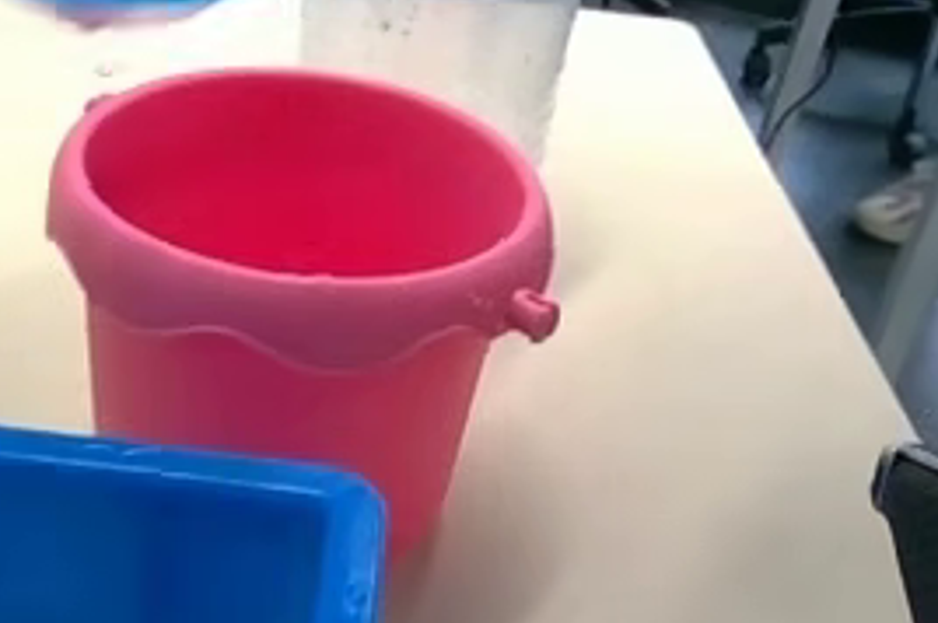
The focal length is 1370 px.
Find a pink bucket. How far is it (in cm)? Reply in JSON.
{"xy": [309, 232], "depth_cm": 35.1}
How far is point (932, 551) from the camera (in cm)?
9.2
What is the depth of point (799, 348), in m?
0.433
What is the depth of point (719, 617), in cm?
32.4
